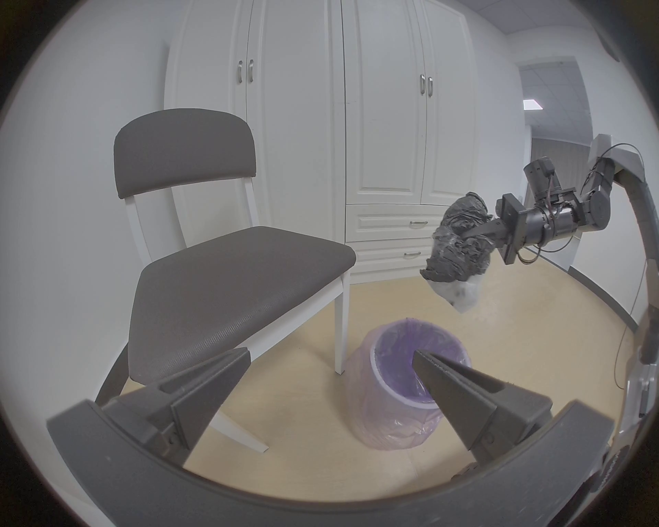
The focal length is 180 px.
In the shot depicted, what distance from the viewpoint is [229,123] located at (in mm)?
377

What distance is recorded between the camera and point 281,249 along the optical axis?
34.4 centimetres

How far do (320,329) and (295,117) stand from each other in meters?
0.873

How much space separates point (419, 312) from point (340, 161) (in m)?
0.772

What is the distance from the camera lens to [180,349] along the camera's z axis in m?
0.130

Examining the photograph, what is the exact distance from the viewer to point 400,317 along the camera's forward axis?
0.765 metres

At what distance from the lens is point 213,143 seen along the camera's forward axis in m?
0.360

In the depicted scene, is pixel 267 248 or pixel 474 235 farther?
pixel 267 248

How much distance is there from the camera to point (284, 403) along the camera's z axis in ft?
1.444

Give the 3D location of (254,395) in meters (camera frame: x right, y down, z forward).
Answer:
(-0.238, 0.413, 0.457)

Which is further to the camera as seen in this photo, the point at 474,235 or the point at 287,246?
the point at 287,246

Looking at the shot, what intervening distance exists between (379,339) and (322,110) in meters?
0.826

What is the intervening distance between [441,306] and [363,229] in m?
0.561

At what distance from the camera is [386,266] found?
0.979 meters

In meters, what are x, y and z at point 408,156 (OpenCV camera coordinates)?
(0.370, -0.502, 0.712)

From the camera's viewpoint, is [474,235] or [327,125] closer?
[474,235]

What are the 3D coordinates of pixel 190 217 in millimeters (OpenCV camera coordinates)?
(-643, -216, 679)

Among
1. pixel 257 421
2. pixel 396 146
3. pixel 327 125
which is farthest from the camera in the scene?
pixel 396 146

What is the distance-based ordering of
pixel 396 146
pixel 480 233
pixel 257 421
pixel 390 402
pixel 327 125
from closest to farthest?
pixel 480 233
pixel 390 402
pixel 257 421
pixel 327 125
pixel 396 146

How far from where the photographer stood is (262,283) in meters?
0.239

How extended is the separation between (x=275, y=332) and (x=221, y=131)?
522mm

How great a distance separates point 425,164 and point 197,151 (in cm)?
91.7

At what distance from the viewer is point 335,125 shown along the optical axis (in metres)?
0.615
